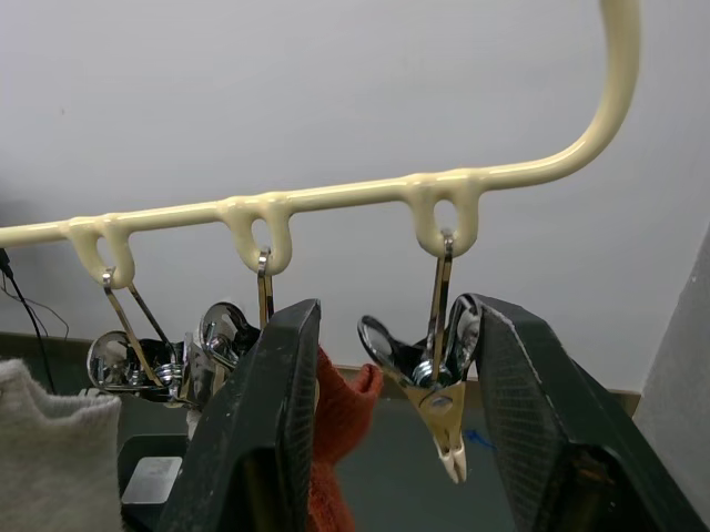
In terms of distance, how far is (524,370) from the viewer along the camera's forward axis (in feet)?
0.235

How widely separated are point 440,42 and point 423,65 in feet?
0.133

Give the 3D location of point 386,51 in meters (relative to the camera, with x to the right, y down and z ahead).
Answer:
(0.048, -0.323, 0.657)

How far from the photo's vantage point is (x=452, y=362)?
0.355 feet

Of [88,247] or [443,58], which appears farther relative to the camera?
[443,58]

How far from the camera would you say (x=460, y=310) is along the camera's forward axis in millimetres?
101

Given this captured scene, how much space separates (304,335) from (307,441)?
1.9 centimetres

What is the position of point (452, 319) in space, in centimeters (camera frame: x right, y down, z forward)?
(2.4, 1.4, 10.6)

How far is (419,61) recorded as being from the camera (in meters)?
0.655

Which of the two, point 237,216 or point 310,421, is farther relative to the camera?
point 237,216

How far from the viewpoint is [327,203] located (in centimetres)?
12.3

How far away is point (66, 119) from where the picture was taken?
811 mm

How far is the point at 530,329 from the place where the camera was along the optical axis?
0.077 metres

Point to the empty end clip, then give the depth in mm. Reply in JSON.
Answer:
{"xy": [435, 376], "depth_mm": 109}

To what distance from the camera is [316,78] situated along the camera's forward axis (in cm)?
69.9

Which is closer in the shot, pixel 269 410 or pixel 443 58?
pixel 269 410
